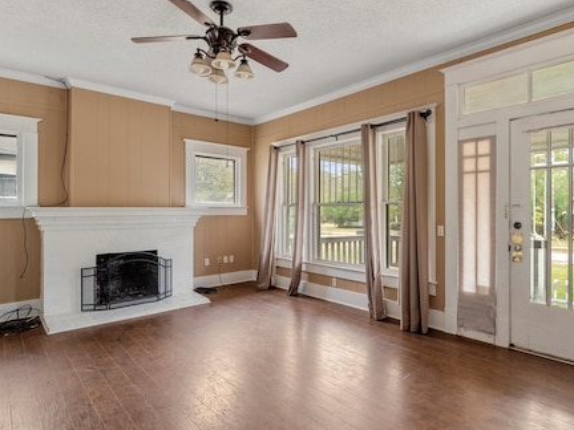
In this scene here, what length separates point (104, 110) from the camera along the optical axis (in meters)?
5.09

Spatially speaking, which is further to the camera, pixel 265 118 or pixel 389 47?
pixel 265 118

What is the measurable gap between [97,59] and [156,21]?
4.11 ft

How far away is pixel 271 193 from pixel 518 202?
3.74m

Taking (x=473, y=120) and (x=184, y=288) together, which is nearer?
(x=473, y=120)

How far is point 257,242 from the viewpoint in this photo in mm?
6753

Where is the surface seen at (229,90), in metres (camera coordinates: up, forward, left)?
(1.74, 5.22, 0.79)

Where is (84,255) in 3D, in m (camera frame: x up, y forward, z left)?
(-0.51, 4.81, 2.51)

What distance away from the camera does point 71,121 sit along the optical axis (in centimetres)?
489

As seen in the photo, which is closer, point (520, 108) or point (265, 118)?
point (520, 108)

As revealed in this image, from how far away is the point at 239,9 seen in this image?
10.1 ft

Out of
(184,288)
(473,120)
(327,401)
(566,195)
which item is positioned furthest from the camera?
(184,288)

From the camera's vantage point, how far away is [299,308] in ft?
16.1

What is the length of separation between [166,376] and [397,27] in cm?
361

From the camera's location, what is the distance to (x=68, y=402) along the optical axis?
2645mm

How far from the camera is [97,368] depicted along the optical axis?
127 inches

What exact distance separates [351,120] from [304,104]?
1022 mm

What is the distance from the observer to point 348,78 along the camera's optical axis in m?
4.64

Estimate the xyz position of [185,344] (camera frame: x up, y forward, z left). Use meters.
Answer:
(-1.28, 3.71, 0.99)

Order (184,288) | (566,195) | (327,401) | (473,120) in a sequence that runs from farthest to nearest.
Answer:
(184,288) > (473,120) > (566,195) > (327,401)

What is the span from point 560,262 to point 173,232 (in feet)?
15.5

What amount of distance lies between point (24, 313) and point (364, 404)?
4.37m

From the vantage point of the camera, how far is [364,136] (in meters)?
4.62
